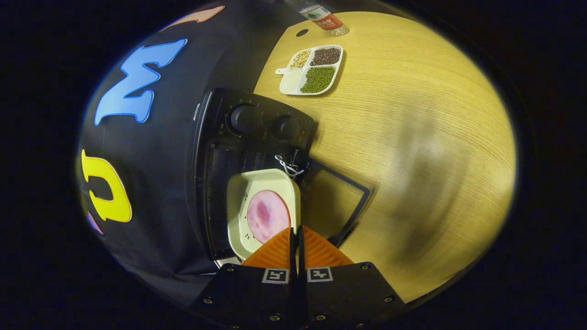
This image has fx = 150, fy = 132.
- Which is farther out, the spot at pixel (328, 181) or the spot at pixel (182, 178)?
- The spot at pixel (182, 178).
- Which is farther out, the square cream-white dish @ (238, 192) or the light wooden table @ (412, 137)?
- The square cream-white dish.
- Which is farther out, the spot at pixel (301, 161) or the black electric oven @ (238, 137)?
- The spot at pixel (301, 161).
